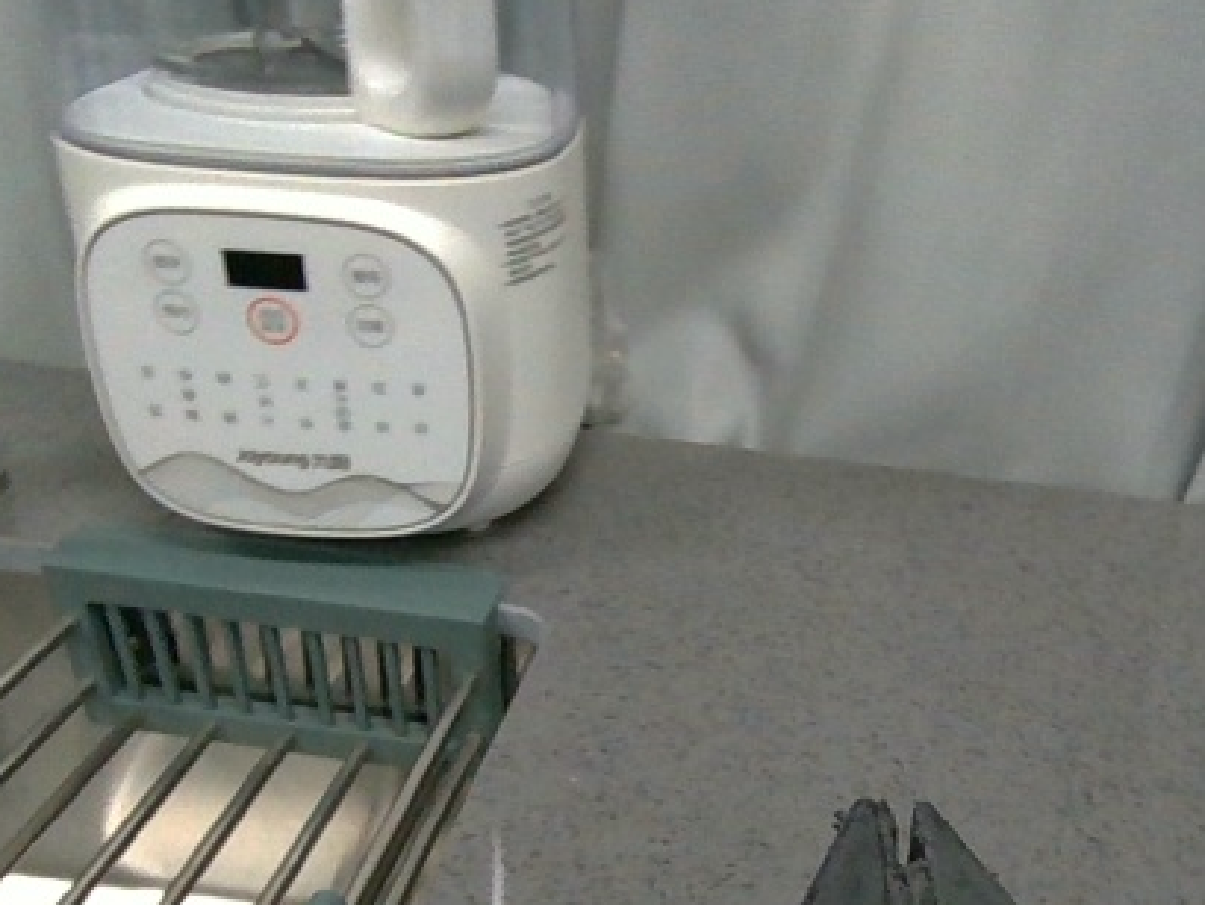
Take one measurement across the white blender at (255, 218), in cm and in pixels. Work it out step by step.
Physical size ≈ 19.8 cm
Edges: (72, 218), (584, 218)
Size in the image = 584 − 72 = 512 px
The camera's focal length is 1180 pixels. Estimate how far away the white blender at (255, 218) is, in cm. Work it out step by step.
Distance = focal length × physical size ÷ size in the image = 1180 × 19.8 ÷ 512 = 45.6 cm
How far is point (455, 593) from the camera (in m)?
0.506
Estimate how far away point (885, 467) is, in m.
0.649
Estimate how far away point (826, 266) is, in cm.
61.2
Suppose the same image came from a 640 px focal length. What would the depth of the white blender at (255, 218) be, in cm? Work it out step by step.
Distance = focal length × physical size ÷ size in the image = 640 × 19.8 ÷ 512 = 24.8 cm
